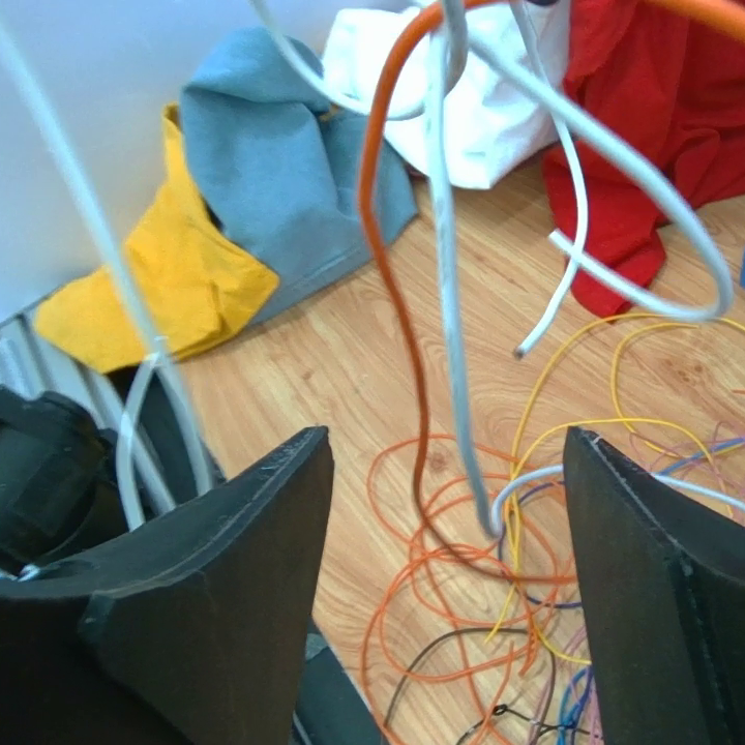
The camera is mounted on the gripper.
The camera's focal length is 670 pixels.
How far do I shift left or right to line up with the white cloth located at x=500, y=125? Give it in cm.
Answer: Approximately 3.5 centimeters to the right.
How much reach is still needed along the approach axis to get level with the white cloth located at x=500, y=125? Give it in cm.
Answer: Roughly 33.2 centimeters ahead of the tips.
